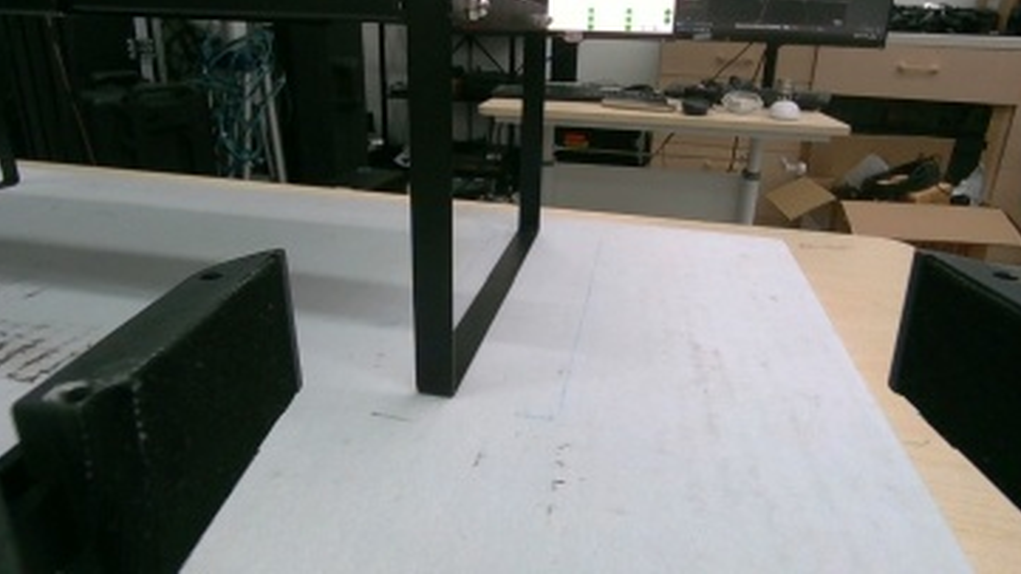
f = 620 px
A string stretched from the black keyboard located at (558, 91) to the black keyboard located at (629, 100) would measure 8 in.
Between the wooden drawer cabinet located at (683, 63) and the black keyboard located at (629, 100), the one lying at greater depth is the wooden drawer cabinet.
